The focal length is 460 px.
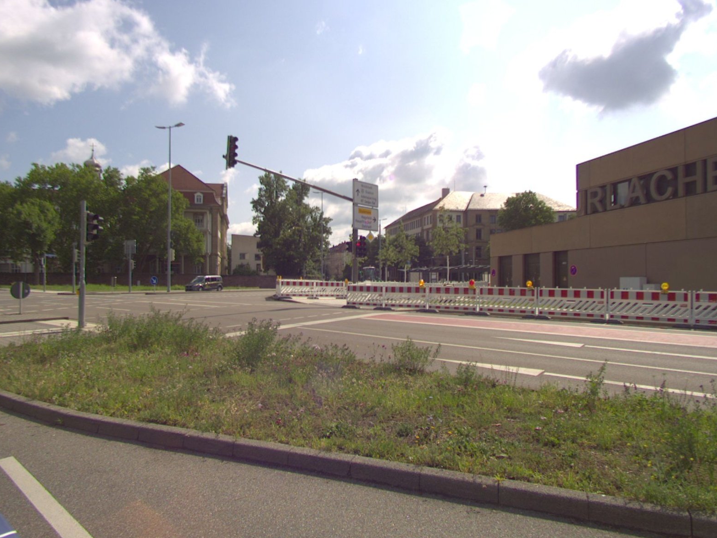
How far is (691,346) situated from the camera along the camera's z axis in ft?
31.5

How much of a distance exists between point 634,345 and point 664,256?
1414cm

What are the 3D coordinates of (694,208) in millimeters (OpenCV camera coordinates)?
(13908, -2446, 19850)

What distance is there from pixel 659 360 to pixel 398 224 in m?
26.5

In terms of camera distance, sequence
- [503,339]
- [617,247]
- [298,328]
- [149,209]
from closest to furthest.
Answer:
[503,339] → [298,328] → [617,247] → [149,209]

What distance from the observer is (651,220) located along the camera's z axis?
71.4ft

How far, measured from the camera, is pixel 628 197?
23.0 meters

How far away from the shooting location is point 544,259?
2902cm

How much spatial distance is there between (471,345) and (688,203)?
16.1 meters

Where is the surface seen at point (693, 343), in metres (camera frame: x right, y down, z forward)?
(6.94, 1.50, 9.93)

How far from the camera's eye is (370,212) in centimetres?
2337

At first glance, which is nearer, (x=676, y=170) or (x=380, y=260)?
(x=676, y=170)

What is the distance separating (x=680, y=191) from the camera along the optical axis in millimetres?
20373

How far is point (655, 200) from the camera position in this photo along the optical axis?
21.7m

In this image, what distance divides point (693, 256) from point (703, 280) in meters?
1.06

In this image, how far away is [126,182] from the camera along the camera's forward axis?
73.1 metres

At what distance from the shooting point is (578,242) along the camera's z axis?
2620 cm

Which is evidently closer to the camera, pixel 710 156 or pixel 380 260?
pixel 710 156

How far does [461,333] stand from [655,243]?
15046 millimetres

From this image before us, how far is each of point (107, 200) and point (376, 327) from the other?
67934 millimetres

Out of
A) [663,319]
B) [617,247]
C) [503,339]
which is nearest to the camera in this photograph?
[503,339]

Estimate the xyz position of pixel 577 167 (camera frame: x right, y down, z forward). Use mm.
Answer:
(12177, -5493, 26289)
